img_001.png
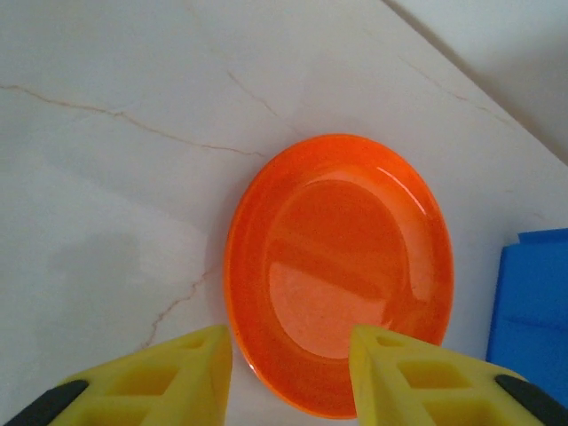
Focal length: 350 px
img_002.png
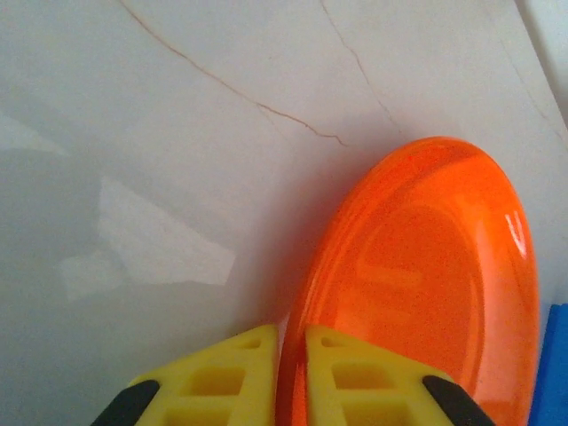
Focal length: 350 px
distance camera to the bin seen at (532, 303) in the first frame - 23.6 centimeters
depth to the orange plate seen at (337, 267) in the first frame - 20.1 centimeters
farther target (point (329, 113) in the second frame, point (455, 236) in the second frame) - point (455, 236) in the second frame
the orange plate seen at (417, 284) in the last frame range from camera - 13.3 centimeters
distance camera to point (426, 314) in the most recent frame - 13.8 centimeters
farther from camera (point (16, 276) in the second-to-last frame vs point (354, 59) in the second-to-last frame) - point (354, 59) in the second-to-last frame
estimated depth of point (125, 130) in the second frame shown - 7.5 centimeters
